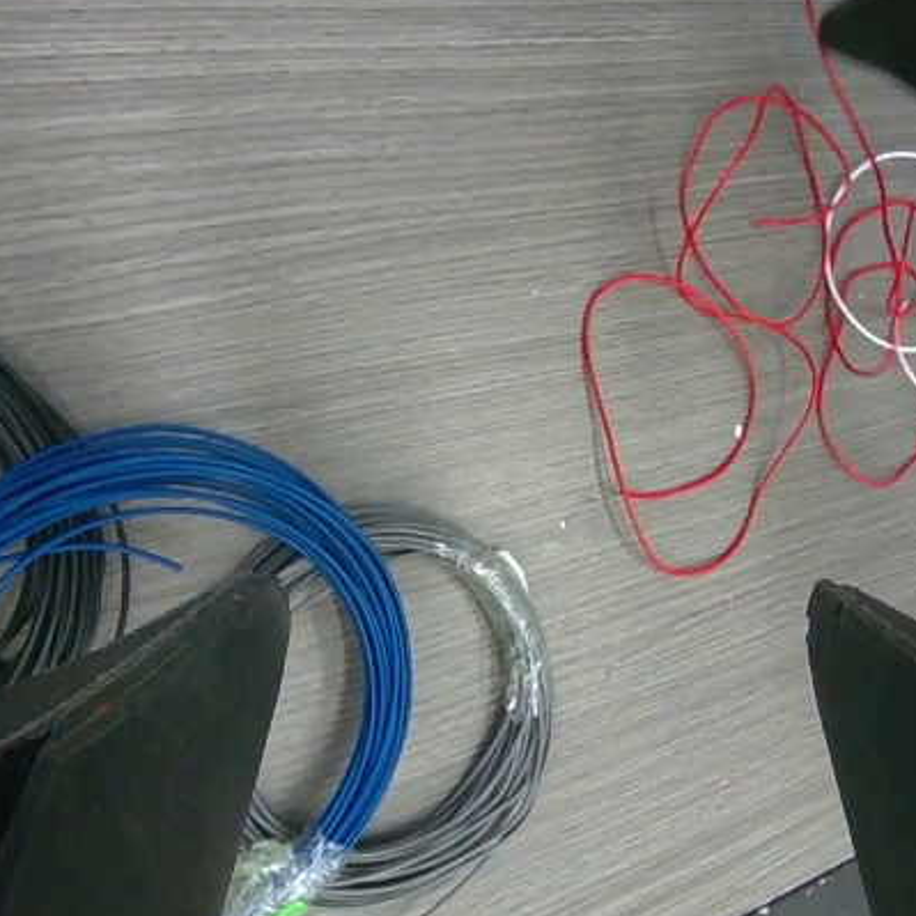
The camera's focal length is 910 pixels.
What advance is still needed to bring the fingertips level with the blue coil at (143, 469) (centimetres)? Number only.
Answer: 7
what's the side-to-side gap from the fingers to the grey coil at (398, 862)
Use centimetres. Number only. Positive means right.
Answer: -5
Is the blue coil at (143, 469) left or right of the robot hand?
Answer: left
